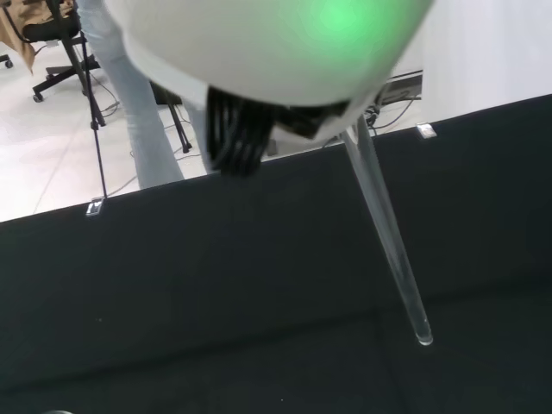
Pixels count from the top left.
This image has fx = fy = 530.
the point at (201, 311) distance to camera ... 56.0cm
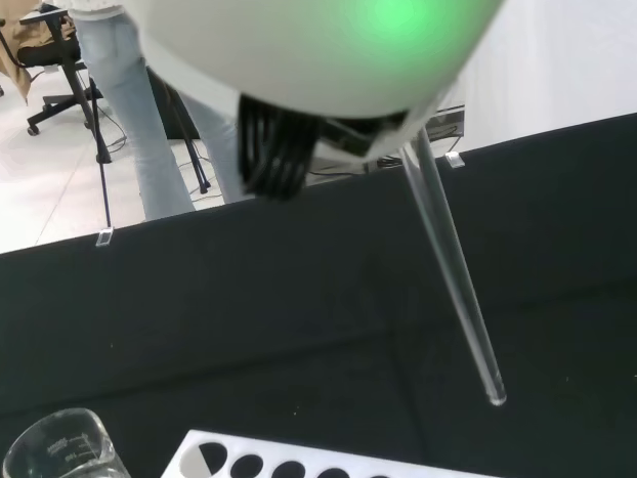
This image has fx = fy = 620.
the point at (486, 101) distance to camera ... 148.4cm
